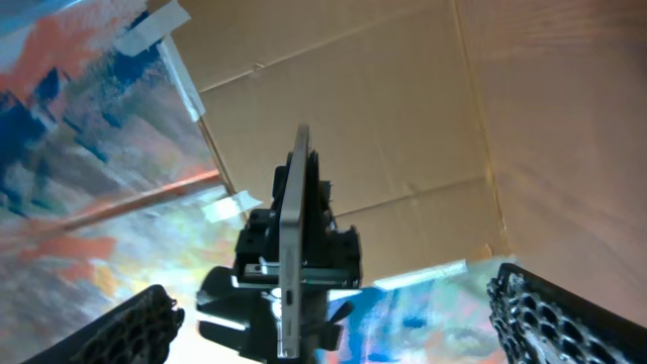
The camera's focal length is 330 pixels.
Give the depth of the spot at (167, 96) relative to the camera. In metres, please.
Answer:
About 0.760 m
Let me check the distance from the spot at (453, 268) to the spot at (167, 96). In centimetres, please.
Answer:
About 80.8 cm
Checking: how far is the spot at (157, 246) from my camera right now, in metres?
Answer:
About 0.898 m
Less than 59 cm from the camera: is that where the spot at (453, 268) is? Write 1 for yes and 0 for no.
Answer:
0
